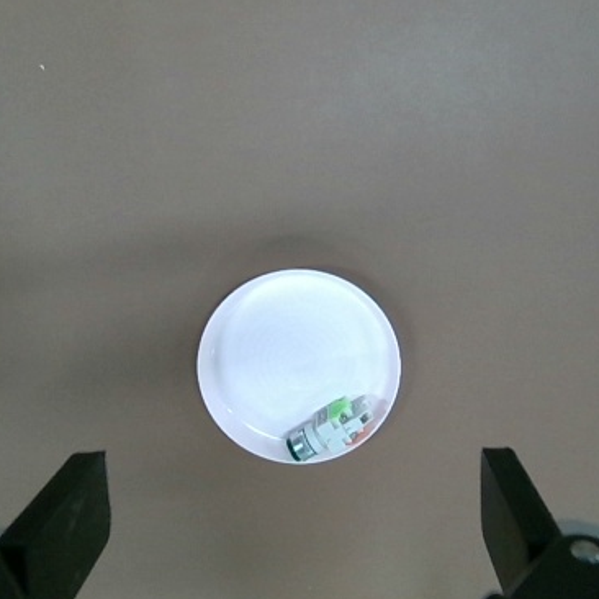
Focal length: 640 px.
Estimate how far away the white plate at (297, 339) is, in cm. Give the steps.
Physical size ≈ 18.2 cm
Edge pixels: (204, 395), (391, 327)
Size in the image = √((391 − 204)² + (395 − 327)²) = 199 px
Distance from the camera = focal length × physical size / size in the image = 640 × 18.2 / 199 = 58.5 cm
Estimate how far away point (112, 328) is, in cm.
58.4
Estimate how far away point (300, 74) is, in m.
0.55
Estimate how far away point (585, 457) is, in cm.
60.9
